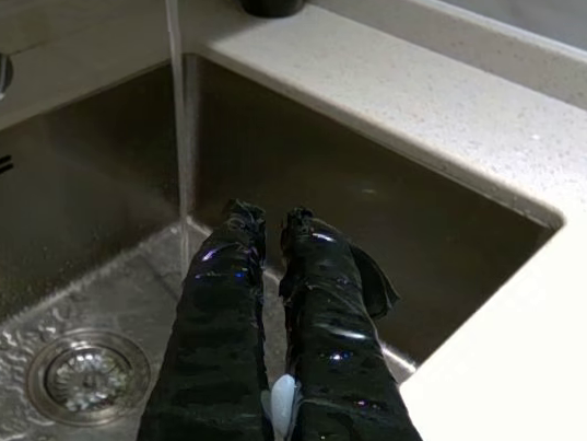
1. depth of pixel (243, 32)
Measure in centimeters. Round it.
76 cm
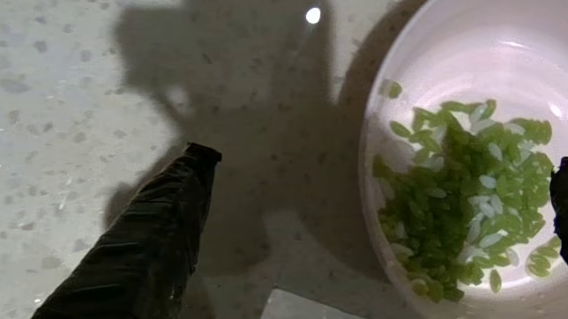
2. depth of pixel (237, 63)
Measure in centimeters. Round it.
21 cm
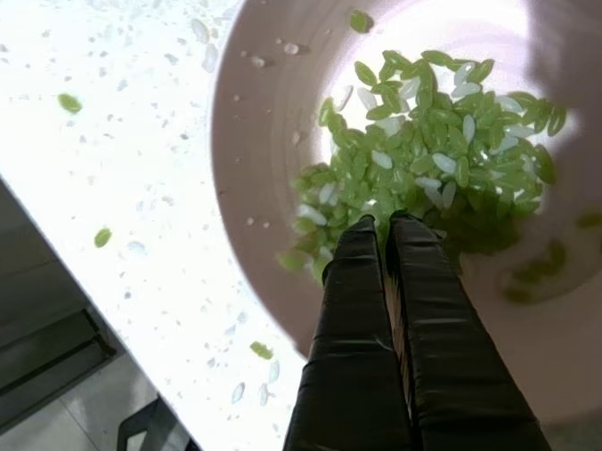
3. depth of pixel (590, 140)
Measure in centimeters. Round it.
15 cm
